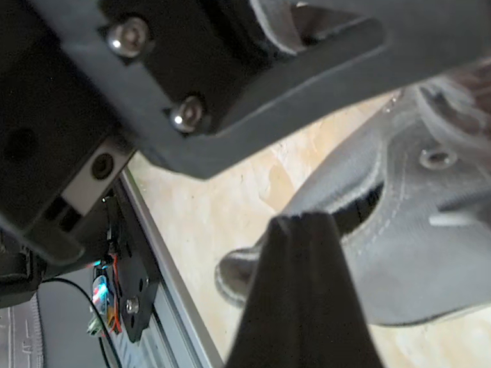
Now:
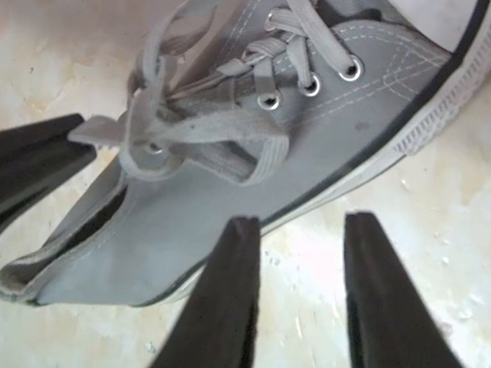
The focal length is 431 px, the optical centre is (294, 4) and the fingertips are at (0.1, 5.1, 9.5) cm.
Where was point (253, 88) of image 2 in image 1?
out of view
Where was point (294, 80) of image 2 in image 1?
out of view
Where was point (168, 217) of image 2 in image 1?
[433, 256]
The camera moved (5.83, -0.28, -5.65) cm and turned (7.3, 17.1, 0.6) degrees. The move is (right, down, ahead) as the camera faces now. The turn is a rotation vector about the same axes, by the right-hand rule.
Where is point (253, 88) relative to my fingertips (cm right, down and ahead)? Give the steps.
Match in image 1: out of view, so can't triangulate
Estimated depth ~ 16.2 cm
Right of the camera ~ -1.5 cm
Down from the camera ~ 2.9 cm
From the fingertips = (right, down, depth) - fingertips = (-1.5, 2.9, 16.2) - (0.1, 5.1, 9.5) = (-1.6, -2.2, 6.7) cm
Between the fingers? no
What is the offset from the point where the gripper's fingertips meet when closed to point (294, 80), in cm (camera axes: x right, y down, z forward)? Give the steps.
Match in image 1: out of view, so can't triangulate
Estimated depth ~ 16.0 cm
Right of the camera ~ 0.0 cm
Down from the camera ~ 2.6 cm
From the fingertips = (right, down, depth) - fingertips = (0.0, 2.6, 16.0) - (0.1, 5.1, 9.5) = (-0.1, -2.5, 6.5) cm
Between the fingers? no
